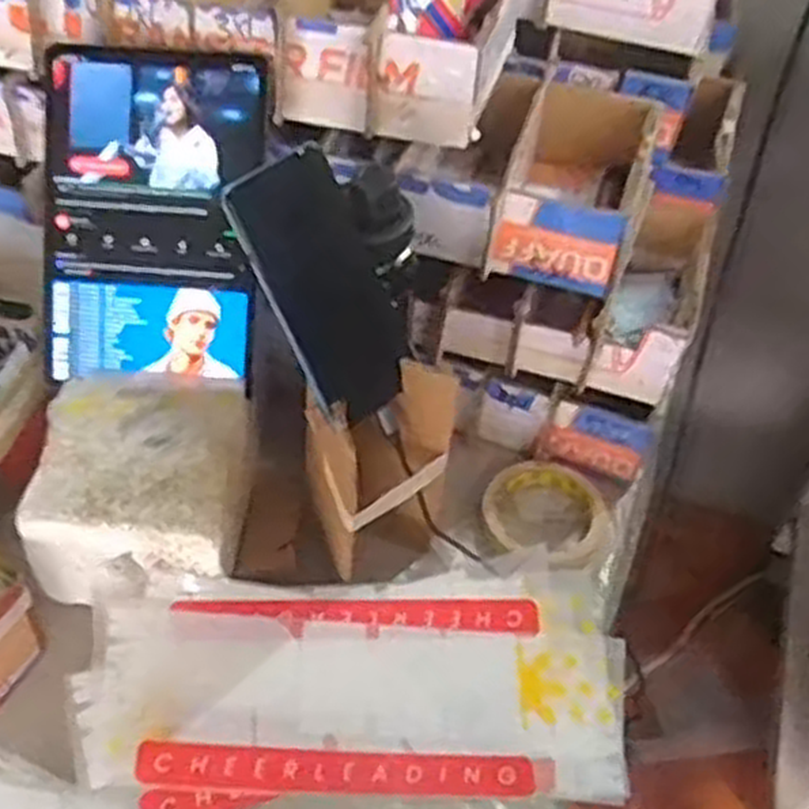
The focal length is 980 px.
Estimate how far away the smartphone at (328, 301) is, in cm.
61.4
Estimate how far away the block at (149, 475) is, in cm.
72.0
